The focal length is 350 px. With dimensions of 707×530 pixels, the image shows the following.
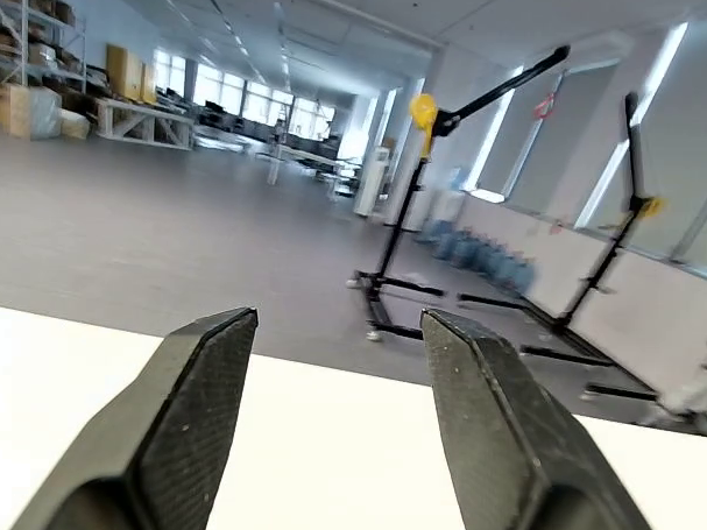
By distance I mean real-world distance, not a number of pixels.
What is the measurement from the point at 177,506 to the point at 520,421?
0.058m

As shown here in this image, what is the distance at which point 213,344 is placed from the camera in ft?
0.239

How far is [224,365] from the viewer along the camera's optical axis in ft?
0.250

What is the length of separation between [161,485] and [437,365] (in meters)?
0.063

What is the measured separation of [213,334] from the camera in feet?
0.250

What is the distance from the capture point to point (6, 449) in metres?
0.269

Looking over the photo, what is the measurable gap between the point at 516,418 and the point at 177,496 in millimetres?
57

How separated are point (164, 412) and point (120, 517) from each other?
0.048ft

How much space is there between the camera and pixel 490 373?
0.064 metres

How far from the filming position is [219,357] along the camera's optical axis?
7.4cm

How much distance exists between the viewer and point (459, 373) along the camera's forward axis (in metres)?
0.075

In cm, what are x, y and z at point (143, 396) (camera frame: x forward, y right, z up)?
(5.8, -3.5, -2.2)

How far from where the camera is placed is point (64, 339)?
15.74 inches

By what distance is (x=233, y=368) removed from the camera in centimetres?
8.2

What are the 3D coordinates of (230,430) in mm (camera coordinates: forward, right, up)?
(79, -28, -38)

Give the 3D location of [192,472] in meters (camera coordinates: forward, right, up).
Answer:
(0.061, -0.029, -0.037)

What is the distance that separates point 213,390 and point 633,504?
0.233 ft
